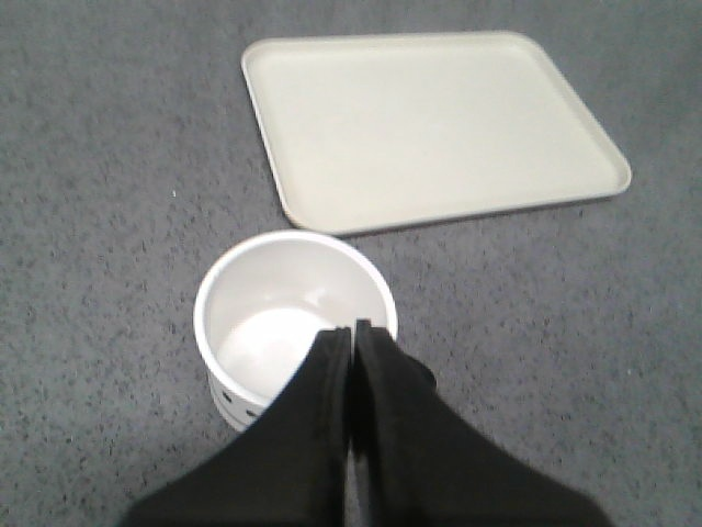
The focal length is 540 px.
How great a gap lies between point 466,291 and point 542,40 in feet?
1.109

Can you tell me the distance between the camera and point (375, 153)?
0.434 m

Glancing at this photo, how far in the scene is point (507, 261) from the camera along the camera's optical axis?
1.295 feet

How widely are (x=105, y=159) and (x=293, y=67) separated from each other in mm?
179

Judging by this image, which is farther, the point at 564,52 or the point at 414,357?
the point at 564,52

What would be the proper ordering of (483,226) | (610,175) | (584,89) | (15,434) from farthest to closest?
(584,89) → (610,175) → (483,226) → (15,434)

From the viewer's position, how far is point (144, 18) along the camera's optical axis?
480mm

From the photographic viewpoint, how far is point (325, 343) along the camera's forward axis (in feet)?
0.363

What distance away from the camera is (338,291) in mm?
299

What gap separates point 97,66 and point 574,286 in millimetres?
407

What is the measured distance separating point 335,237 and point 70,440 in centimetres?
19.7

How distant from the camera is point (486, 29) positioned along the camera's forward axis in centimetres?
56.7

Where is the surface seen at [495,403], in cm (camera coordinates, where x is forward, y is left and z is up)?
(33.2, -8.8, -10.1)

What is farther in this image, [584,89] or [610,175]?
[584,89]

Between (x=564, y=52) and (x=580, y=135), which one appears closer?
(x=580, y=135)

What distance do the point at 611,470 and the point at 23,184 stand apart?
41.3cm

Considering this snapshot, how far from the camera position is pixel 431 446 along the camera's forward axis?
72 mm

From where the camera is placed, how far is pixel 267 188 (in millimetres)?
395

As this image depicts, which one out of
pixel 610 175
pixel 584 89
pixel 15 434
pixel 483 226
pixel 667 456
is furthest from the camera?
pixel 584 89

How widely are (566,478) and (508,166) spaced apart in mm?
242

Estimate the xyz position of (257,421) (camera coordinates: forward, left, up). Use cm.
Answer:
(8.0, 1.4, -2.7)

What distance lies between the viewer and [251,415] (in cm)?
25.1

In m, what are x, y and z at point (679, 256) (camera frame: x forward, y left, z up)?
(0.426, -0.257, -0.013)
